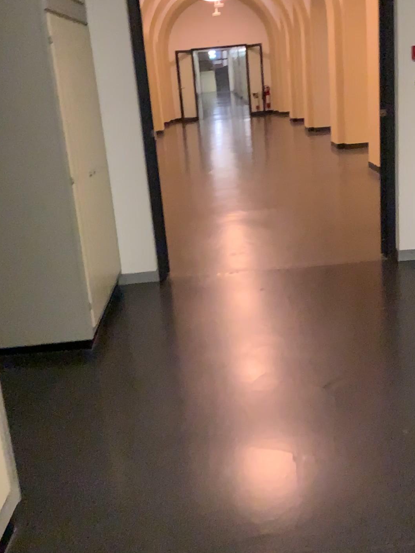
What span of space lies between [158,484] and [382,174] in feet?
9.85

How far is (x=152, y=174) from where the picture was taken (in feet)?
15.0

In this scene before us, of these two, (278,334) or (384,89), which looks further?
(384,89)

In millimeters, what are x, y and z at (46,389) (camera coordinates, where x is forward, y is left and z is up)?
(3188, 799, -559)

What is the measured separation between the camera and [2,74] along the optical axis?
3143mm

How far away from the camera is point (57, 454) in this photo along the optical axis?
265 centimetres

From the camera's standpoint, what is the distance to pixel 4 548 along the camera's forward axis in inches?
83.3

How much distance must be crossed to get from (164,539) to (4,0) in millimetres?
2538

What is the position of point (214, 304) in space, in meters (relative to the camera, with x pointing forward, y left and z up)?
(4.12, -0.04, -0.18)

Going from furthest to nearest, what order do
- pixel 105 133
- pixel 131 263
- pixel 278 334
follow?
pixel 131 263 > pixel 105 133 > pixel 278 334

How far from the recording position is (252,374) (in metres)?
3.17

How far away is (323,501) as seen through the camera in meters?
2.24

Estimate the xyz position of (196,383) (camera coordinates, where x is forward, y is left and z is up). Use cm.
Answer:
(313, 5, -52)

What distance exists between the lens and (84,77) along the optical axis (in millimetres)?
4072

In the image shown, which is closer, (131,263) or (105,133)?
(105,133)

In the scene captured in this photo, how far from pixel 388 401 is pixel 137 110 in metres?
2.67

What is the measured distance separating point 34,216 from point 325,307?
1832 mm

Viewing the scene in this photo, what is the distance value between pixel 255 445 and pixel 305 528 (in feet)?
1.65

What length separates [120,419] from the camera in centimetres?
288

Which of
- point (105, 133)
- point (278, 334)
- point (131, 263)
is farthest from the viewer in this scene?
point (131, 263)

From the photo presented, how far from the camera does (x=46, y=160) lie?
3.24 metres

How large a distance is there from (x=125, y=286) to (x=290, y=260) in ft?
4.17
